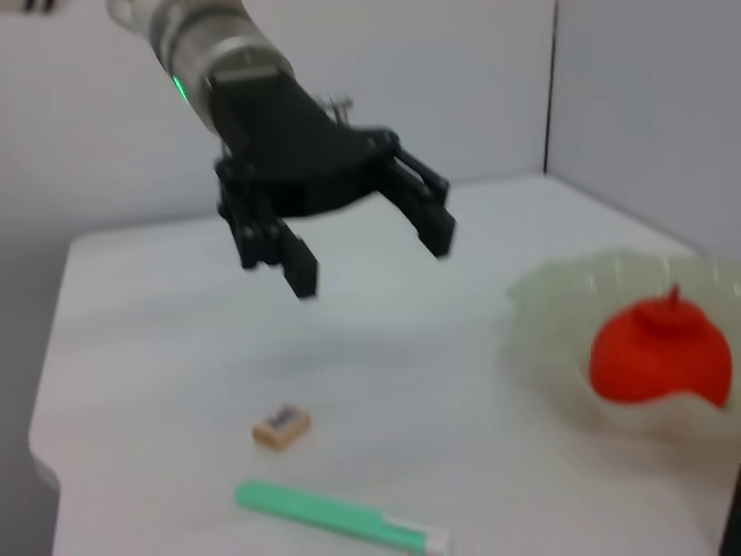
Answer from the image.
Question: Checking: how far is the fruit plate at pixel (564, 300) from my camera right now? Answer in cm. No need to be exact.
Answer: about 53 cm

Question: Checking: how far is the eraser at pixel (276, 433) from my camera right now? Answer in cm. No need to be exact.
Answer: about 44 cm

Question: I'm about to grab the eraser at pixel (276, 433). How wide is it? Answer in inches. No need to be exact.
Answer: about 1 in

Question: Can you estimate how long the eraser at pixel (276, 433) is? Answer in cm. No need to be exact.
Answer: about 3 cm

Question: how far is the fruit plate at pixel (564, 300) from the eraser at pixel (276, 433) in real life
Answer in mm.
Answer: about 237 mm

